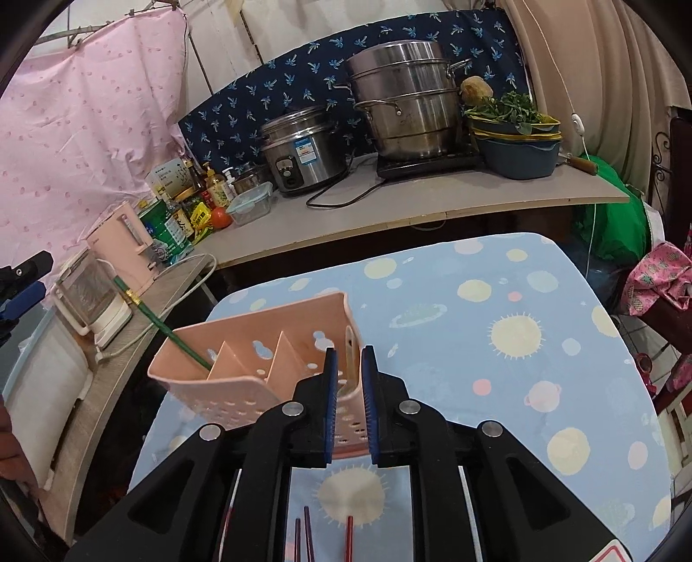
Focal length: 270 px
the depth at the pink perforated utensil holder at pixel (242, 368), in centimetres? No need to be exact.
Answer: Roughly 23 centimetres from the viewpoint.
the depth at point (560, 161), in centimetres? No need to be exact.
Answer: Roughly 51 centimetres from the viewpoint.
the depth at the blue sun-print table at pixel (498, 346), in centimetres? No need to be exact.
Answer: Roughly 25 centimetres from the viewpoint.
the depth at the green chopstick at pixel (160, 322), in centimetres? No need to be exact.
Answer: Roughly 21 centimetres from the viewpoint.
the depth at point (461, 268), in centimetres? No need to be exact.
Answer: Roughly 37 centimetres from the viewpoint.
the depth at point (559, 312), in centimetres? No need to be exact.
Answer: Roughly 25 centimetres from the viewpoint.
